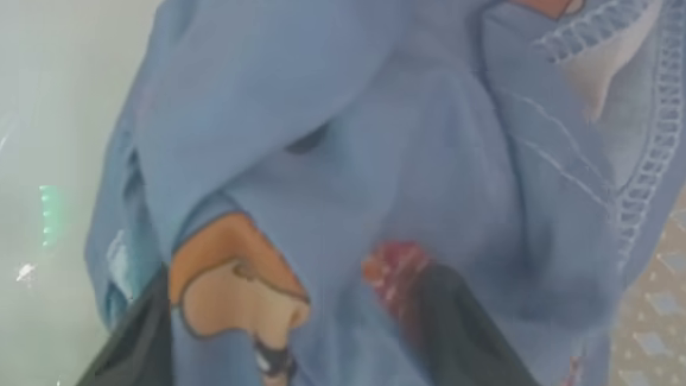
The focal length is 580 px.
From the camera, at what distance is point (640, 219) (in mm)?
115

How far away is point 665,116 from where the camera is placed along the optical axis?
0.361 feet

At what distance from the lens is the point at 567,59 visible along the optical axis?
10.3cm

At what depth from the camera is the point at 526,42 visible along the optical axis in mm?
102

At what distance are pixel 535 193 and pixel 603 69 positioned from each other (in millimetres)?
26

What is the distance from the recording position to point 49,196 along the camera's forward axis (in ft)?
0.527

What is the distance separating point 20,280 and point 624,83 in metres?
0.159

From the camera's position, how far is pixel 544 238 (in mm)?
101

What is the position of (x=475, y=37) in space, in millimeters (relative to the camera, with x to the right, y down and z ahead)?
(23, -27, 103)

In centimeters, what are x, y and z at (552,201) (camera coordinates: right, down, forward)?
(3.5, 0.1, 9.9)

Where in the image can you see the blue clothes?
(394, 64)

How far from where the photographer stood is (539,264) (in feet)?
0.340

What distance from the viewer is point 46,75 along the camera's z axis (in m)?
0.154
